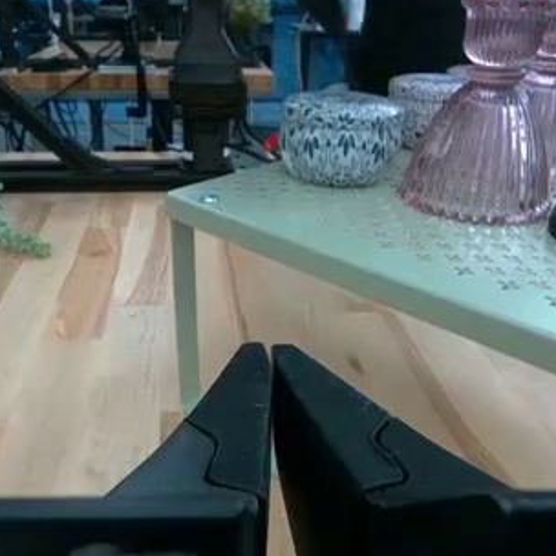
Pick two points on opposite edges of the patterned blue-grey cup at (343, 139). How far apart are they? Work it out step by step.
Actual size ≈ 6.0 cm
Edges: (280, 139), (401, 139)
Size in pixels = 401 − 280 = 121 px
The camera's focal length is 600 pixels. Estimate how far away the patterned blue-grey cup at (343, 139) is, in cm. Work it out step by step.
Distance = focal length × actual size ÷ size in pixels = 600 × 6.0 ÷ 121 = 29.8 cm
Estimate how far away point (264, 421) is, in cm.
7.6
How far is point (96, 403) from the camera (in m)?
0.361
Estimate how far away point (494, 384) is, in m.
0.380
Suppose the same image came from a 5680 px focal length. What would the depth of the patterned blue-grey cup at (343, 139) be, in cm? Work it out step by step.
Distance = focal length × actual size ÷ size in pixels = 5680 × 6.0 ÷ 121 = 281.7 cm
